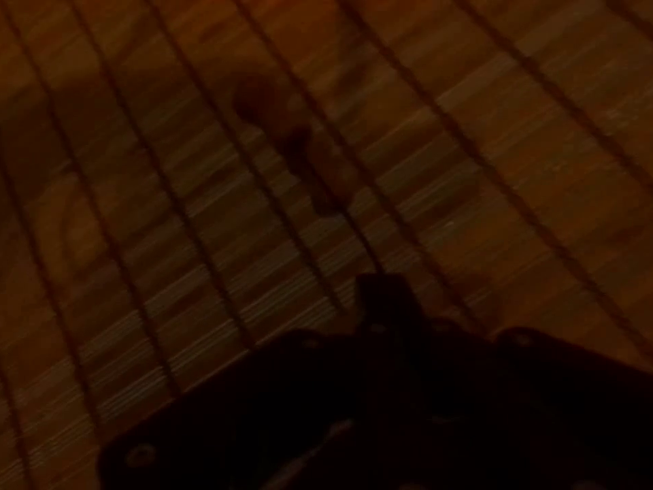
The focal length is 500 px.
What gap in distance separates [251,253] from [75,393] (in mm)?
136

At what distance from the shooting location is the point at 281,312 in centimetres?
27.2

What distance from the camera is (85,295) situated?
0.31 metres

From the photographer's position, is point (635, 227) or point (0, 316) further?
point (0, 316)

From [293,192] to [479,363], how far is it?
0.650ft

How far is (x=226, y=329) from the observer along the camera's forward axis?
27.7 cm

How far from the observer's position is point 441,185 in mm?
270

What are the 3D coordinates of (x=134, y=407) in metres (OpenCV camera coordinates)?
(-0.110, 0.093, 0.278)

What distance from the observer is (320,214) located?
0.28m

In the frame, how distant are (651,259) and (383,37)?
0.609 feet

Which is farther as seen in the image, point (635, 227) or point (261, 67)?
point (261, 67)

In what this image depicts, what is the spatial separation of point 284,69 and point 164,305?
16.4cm

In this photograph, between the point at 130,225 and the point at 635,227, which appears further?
the point at 130,225

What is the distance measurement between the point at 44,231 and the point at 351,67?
229 millimetres

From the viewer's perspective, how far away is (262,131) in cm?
30.6

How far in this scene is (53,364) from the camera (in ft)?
0.98

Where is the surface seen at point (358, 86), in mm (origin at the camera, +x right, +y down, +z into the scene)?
(19, -94, 298)

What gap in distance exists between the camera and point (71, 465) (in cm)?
27.7

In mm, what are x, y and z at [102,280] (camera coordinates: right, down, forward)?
(-141, 22, 306)

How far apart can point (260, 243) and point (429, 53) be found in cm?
14.7

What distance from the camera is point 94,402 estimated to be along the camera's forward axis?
28.5 centimetres
